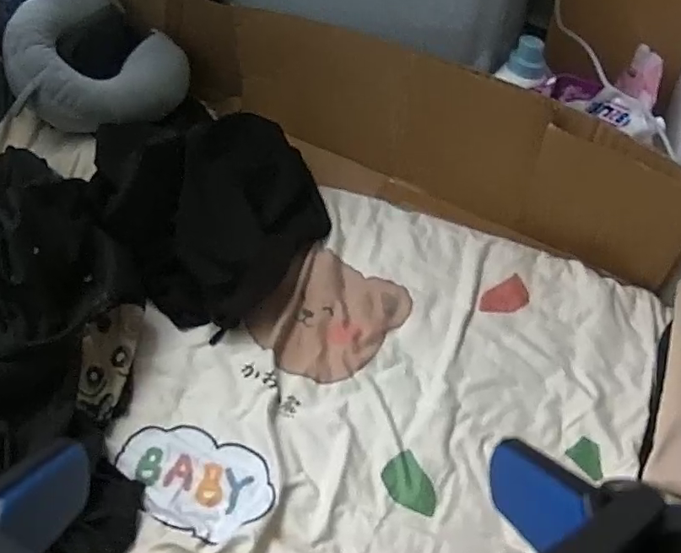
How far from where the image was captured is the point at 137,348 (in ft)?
2.266

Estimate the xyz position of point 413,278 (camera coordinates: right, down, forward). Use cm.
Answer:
(9.2, 0.2, 78.8)

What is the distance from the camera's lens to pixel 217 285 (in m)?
0.701

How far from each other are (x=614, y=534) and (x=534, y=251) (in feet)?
2.596

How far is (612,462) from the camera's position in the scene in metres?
0.630

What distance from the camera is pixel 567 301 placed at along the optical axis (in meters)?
0.775

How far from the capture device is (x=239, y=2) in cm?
89.4

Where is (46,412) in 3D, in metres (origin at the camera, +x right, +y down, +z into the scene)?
(-0.287, 0.135, 0.558)

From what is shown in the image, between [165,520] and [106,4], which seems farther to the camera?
[106,4]

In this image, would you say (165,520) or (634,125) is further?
(634,125)

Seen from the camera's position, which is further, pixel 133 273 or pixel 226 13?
pixel 226 13

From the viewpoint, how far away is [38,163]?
0.705 meters

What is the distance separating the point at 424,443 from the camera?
0.645 m

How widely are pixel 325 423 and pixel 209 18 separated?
63.0 centimetres

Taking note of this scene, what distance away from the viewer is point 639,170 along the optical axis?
68.6 cm

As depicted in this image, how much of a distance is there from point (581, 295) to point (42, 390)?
0.651 m

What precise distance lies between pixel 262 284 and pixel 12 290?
0.285 metres

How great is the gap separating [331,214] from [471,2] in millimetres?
346

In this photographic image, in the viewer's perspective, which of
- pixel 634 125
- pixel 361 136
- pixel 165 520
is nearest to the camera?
pixel 165 520

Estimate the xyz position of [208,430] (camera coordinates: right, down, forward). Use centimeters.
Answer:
(-13.7, 16.2, 63.5)

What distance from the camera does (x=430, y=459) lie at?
0.633m

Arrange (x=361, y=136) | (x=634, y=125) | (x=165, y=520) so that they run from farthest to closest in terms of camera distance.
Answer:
(x=361, y=136)
(x=634, y=125)
(x=165, y=520)

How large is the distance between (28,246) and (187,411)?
24.2 centimetres
